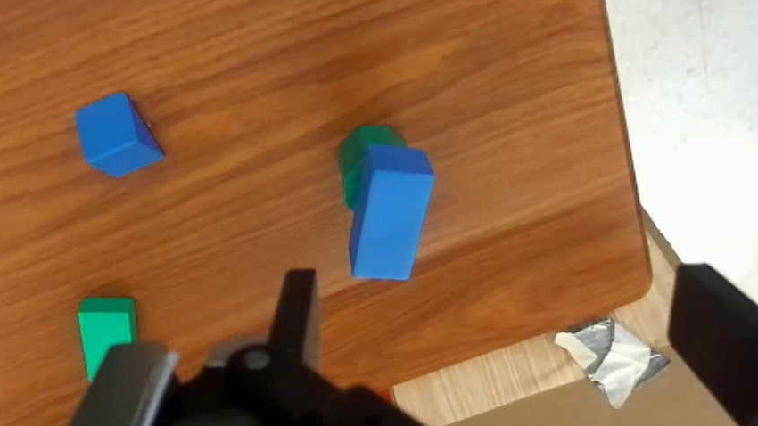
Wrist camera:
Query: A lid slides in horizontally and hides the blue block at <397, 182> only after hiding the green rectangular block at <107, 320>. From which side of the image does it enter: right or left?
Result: left
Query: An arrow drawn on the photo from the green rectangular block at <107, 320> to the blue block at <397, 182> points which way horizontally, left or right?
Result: right
